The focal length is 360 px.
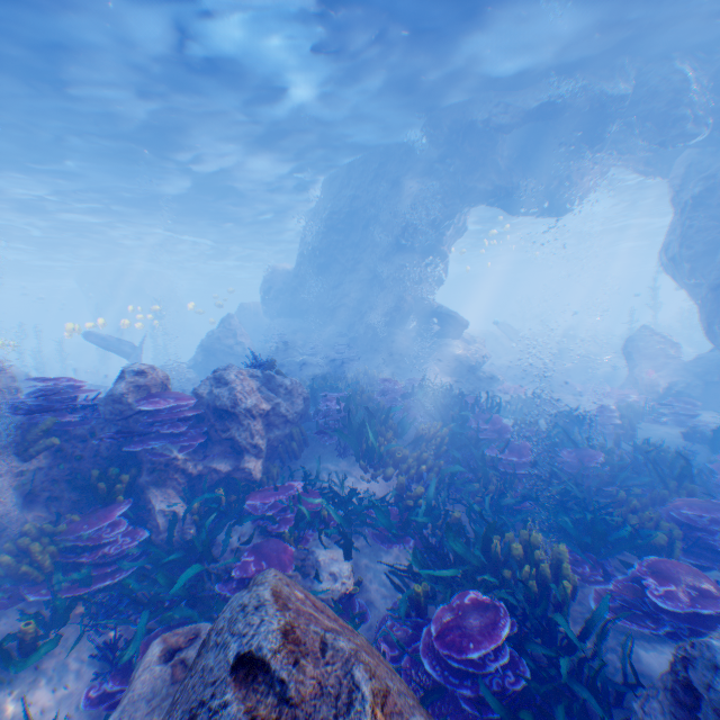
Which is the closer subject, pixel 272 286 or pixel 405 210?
pixel 405 210

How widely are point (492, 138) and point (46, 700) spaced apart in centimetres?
1920

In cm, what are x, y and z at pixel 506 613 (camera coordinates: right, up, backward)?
(168, -290, -411)

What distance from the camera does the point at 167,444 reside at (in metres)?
6.37

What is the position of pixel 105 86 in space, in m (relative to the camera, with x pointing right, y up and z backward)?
(-8.79, 9.45, -12.41)

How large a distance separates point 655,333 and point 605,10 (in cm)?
1360

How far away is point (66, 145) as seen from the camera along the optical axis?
52.9 ft

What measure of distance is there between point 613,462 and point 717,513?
89.8 inches

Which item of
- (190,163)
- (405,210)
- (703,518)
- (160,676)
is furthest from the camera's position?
(190,163)

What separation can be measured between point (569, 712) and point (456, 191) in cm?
1800

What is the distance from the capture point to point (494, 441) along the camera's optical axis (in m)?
9.28

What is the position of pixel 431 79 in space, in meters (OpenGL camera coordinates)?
(2.55, 10.01, -12.84)

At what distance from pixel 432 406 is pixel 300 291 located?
46.4 feet

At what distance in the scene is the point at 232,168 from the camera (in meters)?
19.1

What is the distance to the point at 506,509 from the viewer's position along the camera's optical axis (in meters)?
7.46

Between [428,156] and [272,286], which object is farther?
[272,286]

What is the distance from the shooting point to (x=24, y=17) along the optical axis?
9648 mm

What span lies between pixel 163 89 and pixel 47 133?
6.59 m

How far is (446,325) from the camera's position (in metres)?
19.1

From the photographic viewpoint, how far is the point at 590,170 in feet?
53.9

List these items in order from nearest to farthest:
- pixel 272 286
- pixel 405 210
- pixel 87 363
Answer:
pixel 405 210
pixel 272 286
pixel 87 363

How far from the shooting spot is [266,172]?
19797 millimetres

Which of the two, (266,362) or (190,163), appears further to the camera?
(190,163)
